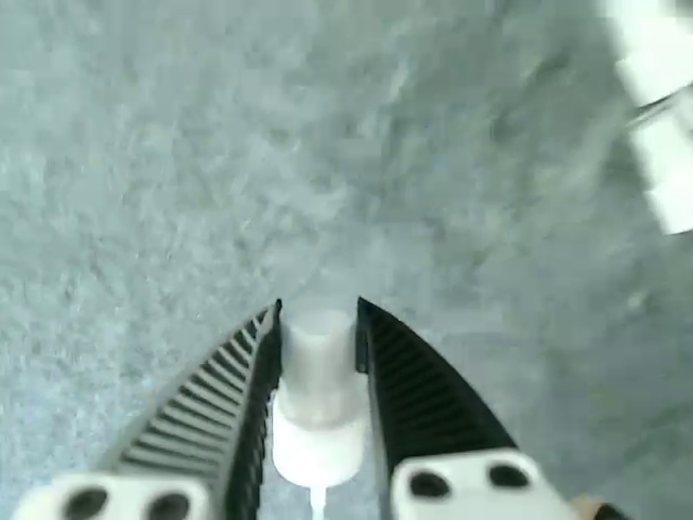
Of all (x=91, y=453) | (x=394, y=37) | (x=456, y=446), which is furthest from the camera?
(x=91, y=453)

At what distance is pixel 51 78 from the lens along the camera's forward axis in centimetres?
17.6

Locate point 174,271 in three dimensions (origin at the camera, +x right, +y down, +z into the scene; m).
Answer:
(-0.068, 0.003, 0.194)

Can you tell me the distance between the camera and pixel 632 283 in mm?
178

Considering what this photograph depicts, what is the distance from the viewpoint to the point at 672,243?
0.172 meters

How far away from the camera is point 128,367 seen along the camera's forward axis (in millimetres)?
208

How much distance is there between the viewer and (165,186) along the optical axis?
0.184m

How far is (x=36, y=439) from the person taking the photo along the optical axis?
0.222 m

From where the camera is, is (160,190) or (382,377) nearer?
(382,377)

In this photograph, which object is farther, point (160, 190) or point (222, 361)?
point (160, 190)

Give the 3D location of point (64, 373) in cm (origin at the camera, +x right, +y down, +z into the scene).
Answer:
(-12.1, 4.7, 21.2)

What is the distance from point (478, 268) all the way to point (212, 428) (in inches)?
4.77

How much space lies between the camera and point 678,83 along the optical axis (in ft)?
0.482

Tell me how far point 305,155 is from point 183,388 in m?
0.101

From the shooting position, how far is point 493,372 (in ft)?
0.632

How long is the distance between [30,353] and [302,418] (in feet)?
0.484

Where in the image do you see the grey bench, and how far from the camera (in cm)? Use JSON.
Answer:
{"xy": [162, 131], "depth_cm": 17.8}

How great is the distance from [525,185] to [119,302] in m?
0.163
